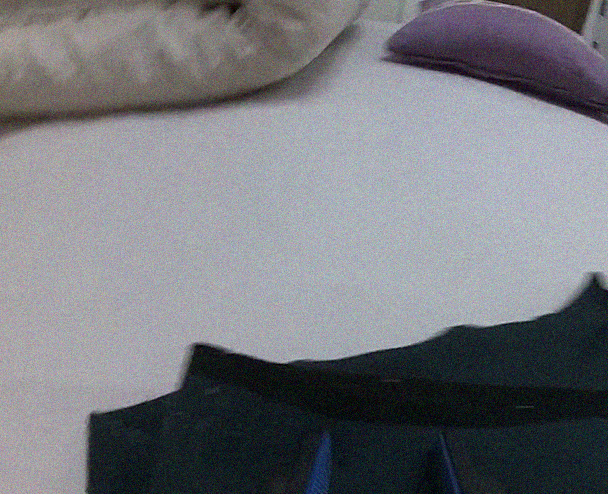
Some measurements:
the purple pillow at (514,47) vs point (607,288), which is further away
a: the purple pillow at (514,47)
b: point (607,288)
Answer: a
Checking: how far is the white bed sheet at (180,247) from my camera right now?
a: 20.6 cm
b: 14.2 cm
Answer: a
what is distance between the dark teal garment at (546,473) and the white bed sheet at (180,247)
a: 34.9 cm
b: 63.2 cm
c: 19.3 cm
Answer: c
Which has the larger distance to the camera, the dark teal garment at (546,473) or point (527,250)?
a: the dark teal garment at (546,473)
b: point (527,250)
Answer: b
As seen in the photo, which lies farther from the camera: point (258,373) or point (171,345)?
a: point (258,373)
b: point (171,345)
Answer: b
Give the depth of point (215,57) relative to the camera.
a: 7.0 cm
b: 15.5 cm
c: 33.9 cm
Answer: c
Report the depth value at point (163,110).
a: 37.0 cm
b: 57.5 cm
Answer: a
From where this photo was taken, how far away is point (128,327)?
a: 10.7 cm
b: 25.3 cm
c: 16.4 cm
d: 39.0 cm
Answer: c
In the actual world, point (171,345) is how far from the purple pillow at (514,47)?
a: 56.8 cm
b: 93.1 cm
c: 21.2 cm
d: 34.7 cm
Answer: a
